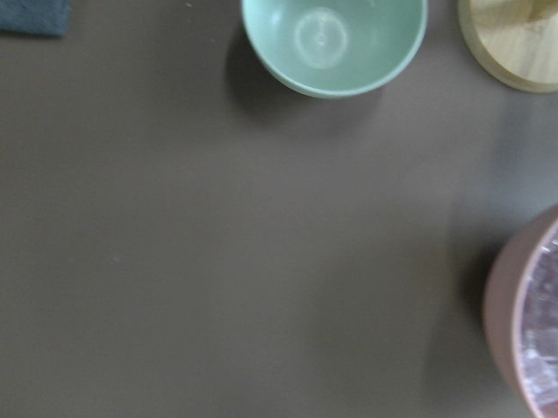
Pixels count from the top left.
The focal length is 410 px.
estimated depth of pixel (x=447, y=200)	355 mm.
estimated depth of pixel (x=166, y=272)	333 mm.
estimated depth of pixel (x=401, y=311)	348 mm.
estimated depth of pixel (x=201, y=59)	342 mm.
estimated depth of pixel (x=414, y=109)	356 mm.
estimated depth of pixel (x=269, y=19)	333 mm.
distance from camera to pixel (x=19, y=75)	330 mm.
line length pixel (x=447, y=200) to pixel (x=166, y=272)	245 mm.
